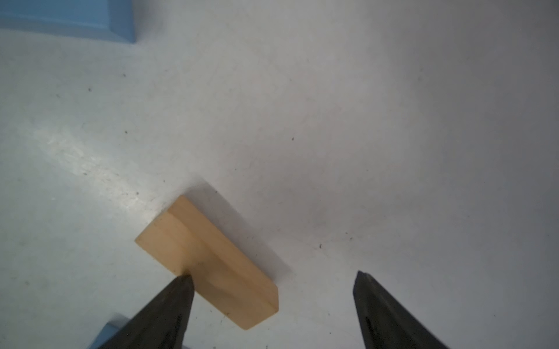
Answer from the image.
> I need to line up with the light blue block located at column 102, row 19. How far sideways?
A. 5.6 cm to the left B. 5.6 cm to the right
A
> I need to line up with the tan wood block located at column 181, row 239. How far sideways?
A. 4.3 cm to the right B. 4.3 cm to the left
B
> How far to go forward till I'm level with the light blue block located at column 102, row 19?
1.4 cm.
> Up or down, and how much, to bring the fingers in line with the tan wood block located at column 181, row 239 in the wrist camera picture?
A. 2.4 cm up B. 2.4 cm down
A
